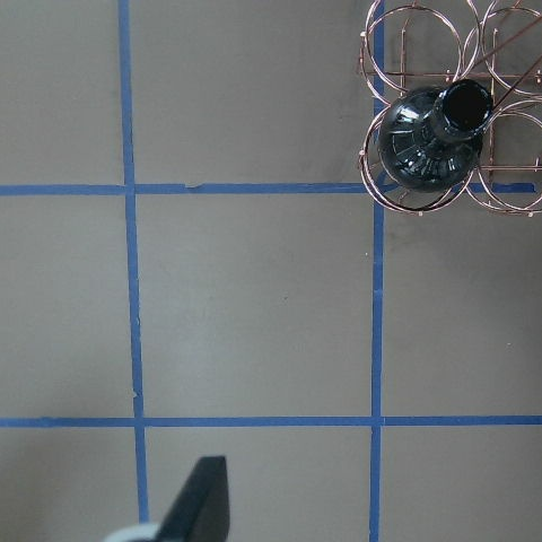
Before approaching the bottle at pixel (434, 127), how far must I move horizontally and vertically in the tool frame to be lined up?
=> Right by 3.7 centimetres, up by 12.6 centimetres.
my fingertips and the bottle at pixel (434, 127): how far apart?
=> Approx. 19.1 centimetres.
